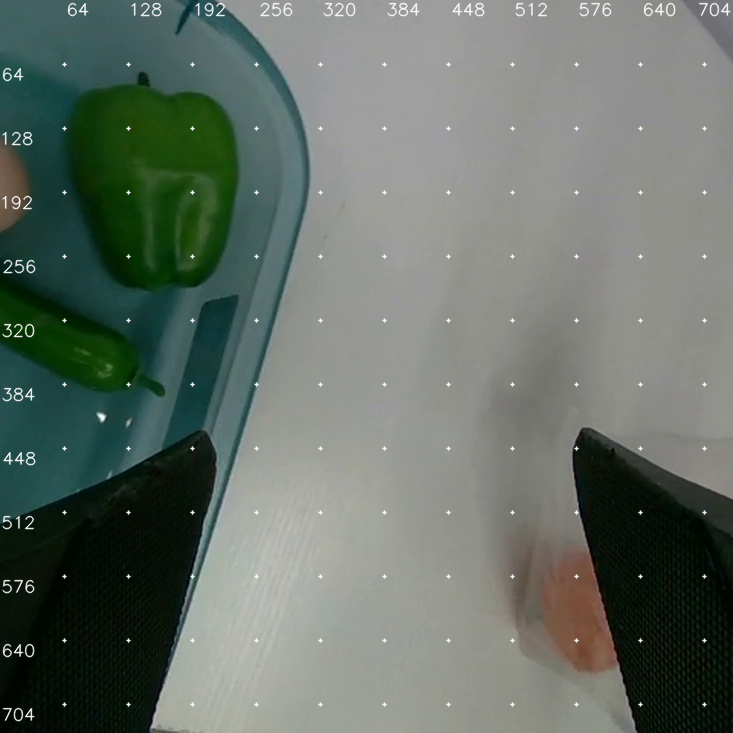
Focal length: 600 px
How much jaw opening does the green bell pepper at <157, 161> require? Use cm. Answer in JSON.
{"value_cm": 7.2}

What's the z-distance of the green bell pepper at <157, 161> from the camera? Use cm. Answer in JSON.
{"value_cm": 26.1}

